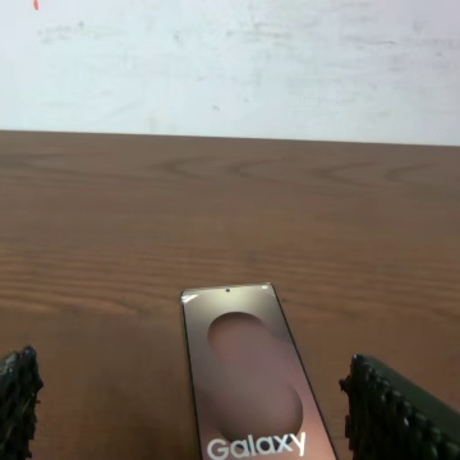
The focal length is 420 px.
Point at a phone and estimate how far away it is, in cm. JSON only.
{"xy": [257, 413], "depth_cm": 25.0}
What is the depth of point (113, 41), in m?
0.524
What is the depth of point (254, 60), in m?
0.543
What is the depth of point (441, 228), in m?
0.439
